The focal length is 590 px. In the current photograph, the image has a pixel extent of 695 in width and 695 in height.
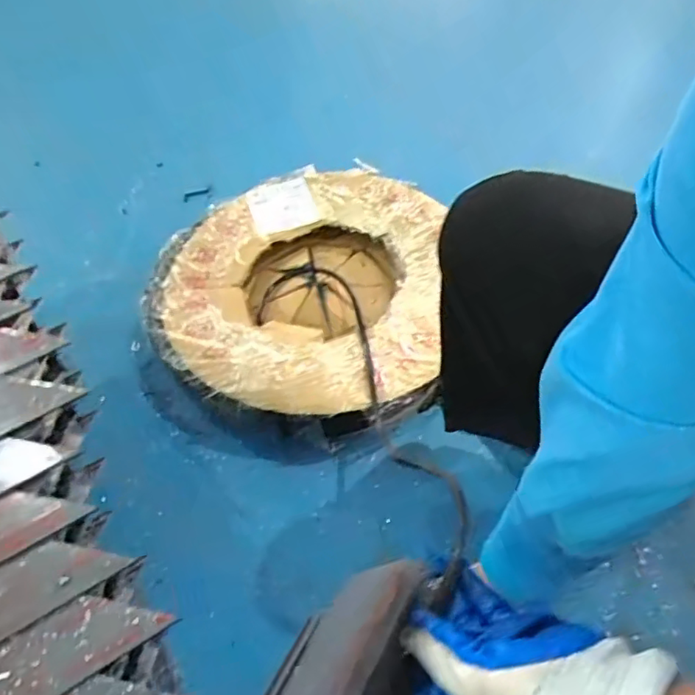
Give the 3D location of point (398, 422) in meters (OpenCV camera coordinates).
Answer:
(0.069, 0.102, 0.798)

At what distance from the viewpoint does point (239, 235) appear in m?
0.927

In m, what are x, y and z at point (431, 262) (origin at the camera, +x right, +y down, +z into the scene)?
(0.127, -0.128, 0.884)

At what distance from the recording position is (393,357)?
0.773 m

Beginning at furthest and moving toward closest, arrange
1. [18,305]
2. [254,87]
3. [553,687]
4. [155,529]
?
[254,87] > [155,529] > [18,305] > [553,687]

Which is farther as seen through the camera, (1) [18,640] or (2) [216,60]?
(2) [216,60]

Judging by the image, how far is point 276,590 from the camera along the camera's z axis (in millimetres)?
679

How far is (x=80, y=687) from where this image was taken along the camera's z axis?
39.9cm

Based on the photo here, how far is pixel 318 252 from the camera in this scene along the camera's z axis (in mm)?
938

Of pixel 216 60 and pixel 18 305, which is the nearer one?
pixel 18 305

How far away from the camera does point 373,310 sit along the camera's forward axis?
0.900 meters

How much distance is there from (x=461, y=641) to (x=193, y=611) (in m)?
0.448

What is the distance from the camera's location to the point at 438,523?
2.402ft

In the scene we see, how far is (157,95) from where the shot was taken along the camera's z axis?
82.2cm

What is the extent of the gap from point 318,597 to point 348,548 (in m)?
0.067

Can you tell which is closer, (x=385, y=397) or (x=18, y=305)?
(x=18, y=305)

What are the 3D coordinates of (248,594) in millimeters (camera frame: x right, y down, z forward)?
(-114, 284, 675)

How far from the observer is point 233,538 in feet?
2.356

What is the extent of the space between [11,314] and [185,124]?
46.5 cm

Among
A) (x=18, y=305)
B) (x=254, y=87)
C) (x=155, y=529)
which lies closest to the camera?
(x=18, y=305)

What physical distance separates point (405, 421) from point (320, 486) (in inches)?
5.67

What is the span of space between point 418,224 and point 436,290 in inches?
5.31

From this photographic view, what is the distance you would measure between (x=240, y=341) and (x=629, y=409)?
0.565m
